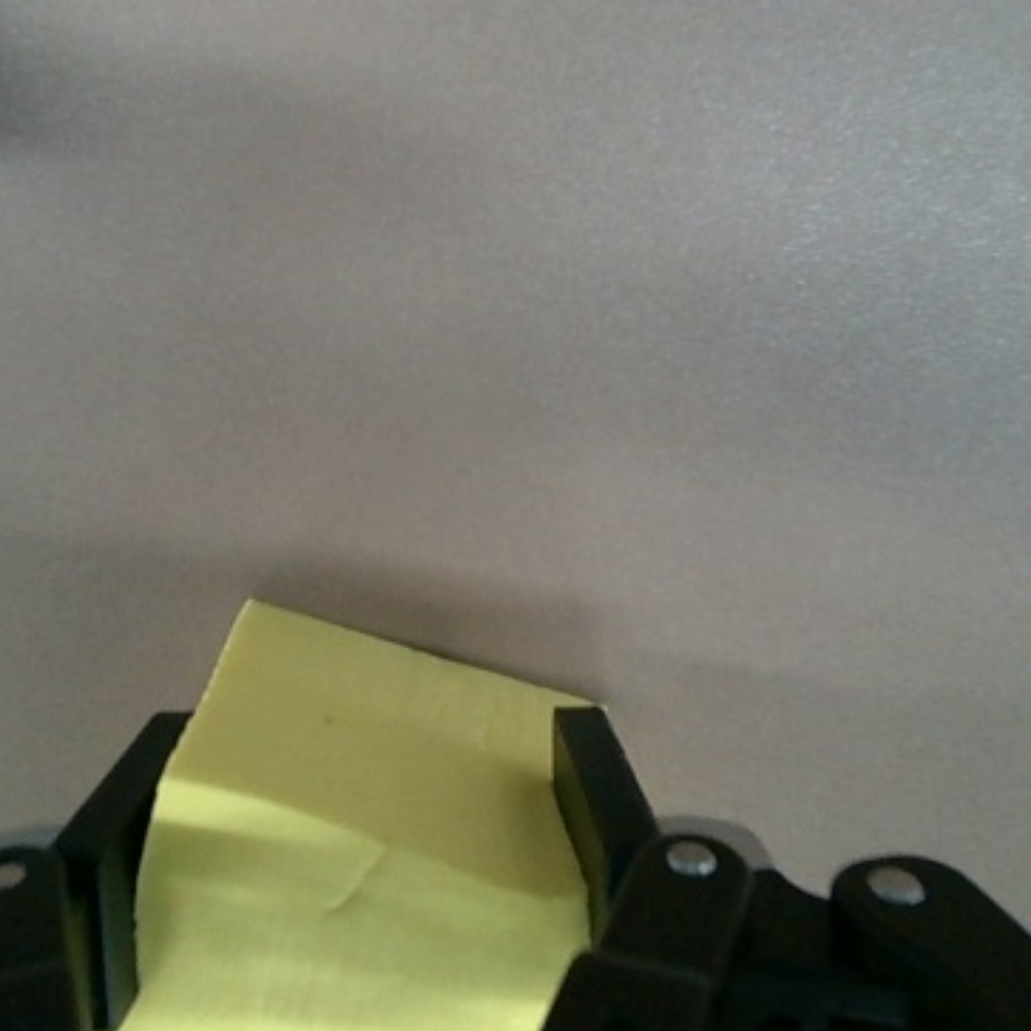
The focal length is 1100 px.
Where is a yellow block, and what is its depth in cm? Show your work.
Location: (359, 864)
Edge pixels: (155, 813), (573, 860)
Apparent size = √((573 - 155)² + (860 - 813)²) = 421 px
True size ≈ 4.9 cm
Depth = focal length · true size / apparent size = 1100 · 4.9 / 421 = 12.8 cm
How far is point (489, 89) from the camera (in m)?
0.167
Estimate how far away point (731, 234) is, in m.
0.170
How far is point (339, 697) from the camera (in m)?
0.155
